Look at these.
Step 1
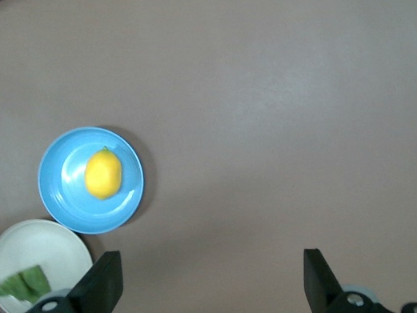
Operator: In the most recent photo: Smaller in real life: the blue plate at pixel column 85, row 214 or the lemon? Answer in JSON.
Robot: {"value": "lemon"}
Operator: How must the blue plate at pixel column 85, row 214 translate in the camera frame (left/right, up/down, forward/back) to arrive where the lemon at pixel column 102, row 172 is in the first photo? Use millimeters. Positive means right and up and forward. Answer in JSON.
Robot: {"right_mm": 57, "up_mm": 85, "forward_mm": -54}
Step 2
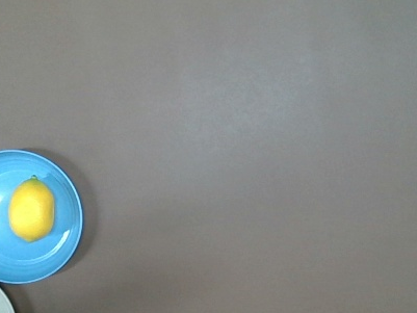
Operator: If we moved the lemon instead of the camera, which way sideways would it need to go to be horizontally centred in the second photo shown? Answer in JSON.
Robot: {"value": "right"}
